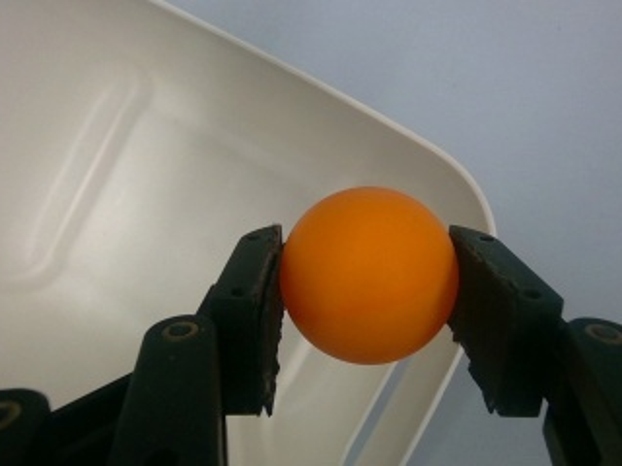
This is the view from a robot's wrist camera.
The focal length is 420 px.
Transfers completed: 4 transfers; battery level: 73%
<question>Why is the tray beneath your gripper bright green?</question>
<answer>It isn't green; it's cream.</answer>
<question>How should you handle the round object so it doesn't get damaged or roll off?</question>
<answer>I should keep a gentle, even grip on both sides and lower it before letting go.</answer>
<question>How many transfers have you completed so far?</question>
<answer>I have completed 4 transfers so far.</answer>
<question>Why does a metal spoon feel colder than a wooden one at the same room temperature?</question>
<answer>Metal conducts heat away from your hand faster than wood does.</answer>
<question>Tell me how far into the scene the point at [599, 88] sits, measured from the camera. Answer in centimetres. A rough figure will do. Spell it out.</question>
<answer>twenty-five centimetres</answer>
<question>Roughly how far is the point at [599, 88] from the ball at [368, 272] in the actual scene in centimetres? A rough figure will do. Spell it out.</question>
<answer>twenty-seven centimetres</answer>
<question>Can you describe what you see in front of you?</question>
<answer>My dark gripper is holding a smooth orange ball between its two jaws. Below it is a cream-coloured tray with raised edges and ridges in its base, resting on a plain pale bluish-grey surface.</answer>
